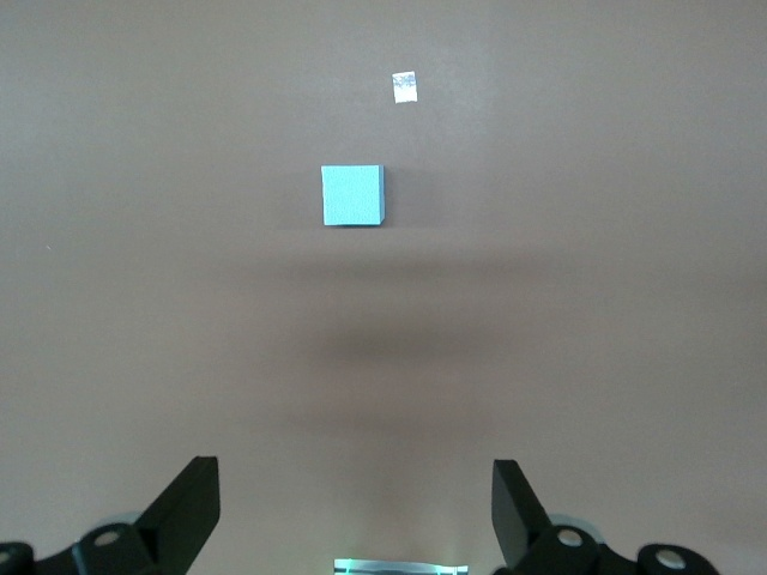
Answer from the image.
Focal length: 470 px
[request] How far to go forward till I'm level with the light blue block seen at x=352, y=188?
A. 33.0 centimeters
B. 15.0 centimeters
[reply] A.
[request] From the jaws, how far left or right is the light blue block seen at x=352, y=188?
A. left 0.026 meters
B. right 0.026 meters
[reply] A.
